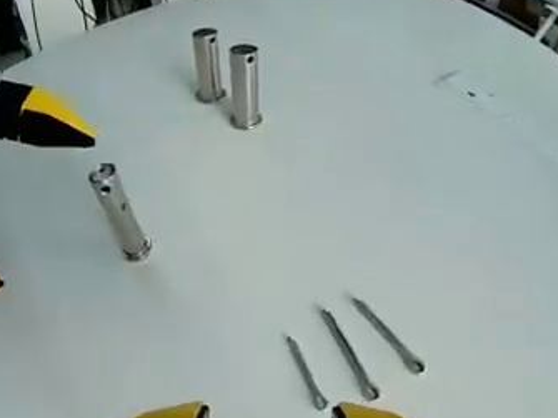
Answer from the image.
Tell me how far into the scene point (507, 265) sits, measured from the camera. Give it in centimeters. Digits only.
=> 19.9
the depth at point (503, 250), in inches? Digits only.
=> 8.1
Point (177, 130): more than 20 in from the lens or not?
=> No
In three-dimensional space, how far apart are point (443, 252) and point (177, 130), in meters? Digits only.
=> 0.212
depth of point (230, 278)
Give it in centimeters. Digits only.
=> 18.4
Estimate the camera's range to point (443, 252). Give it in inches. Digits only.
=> 8.0
